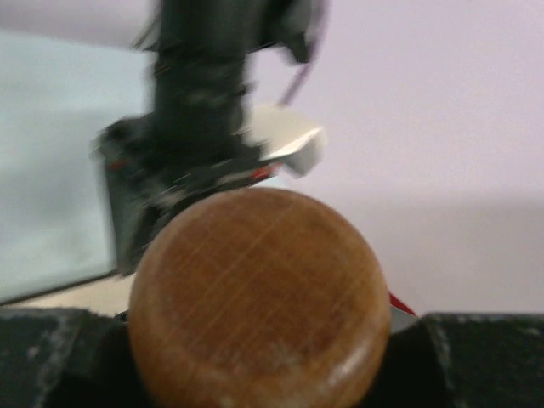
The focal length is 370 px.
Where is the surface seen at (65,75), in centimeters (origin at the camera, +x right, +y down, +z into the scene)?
(-24.8, -15.4, 43.2)

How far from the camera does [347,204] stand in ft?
2.172

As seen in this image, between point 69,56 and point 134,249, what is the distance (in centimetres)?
35.7

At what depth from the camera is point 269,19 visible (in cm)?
22.6

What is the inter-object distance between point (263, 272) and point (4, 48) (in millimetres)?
471

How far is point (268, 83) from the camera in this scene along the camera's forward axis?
641 mm

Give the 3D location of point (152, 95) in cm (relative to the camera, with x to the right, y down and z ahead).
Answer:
(-6.9, -6.3, 21.1)

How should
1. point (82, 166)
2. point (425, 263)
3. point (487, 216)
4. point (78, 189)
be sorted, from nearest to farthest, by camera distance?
1. point (78, 189)
2. point (82, 166)
3. point (487, 216)
4. point (425, 263)

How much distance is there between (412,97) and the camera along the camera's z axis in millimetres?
573

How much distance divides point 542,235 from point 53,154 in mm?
677

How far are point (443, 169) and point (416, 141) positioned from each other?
6.2 centimetres

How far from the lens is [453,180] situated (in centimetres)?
59.0

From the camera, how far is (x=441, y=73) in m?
0.550

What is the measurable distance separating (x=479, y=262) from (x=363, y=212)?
0.208 m

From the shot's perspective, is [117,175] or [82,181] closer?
[117,175]

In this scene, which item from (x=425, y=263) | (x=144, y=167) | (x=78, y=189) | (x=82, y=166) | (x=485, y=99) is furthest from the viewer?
(x=425, y=263)

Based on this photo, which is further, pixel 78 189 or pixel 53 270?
pixel 78 189

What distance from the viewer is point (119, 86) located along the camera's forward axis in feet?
1.652

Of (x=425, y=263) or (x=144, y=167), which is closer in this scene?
(x=144, y=167)

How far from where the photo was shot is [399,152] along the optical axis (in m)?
0.606

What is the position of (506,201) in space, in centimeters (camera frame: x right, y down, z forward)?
(36.8, -0.3, 57.4)

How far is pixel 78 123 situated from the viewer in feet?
1.283

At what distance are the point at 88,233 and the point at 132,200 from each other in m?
0.127
